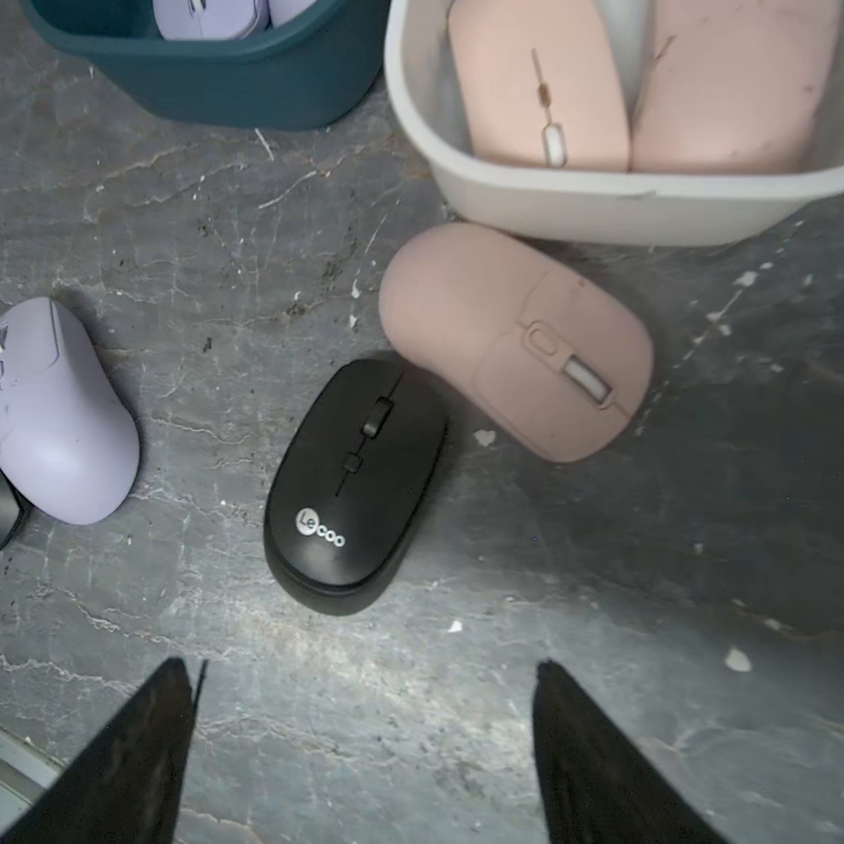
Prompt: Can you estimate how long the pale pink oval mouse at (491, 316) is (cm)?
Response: 10.4 centimeters

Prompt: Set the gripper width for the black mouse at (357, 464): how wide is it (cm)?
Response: 5.6 centimeters

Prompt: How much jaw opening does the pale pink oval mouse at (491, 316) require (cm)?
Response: 5.5 centimeters

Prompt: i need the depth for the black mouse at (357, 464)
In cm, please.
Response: 18.9 centimeters

